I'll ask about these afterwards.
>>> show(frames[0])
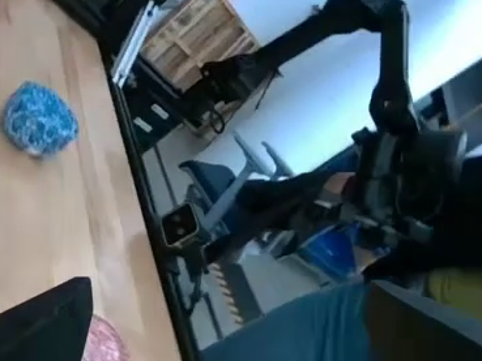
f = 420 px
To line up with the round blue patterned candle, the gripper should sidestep left.
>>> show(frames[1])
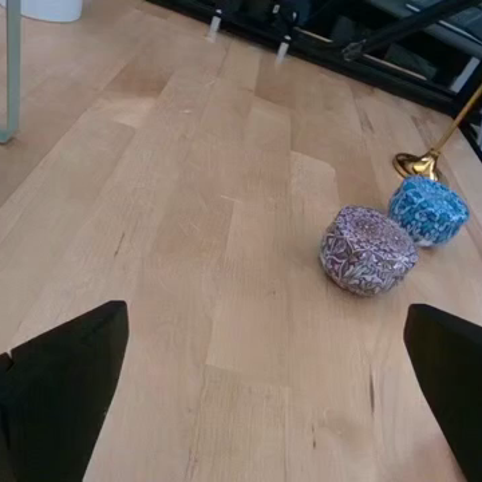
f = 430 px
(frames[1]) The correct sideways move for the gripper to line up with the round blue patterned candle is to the right.
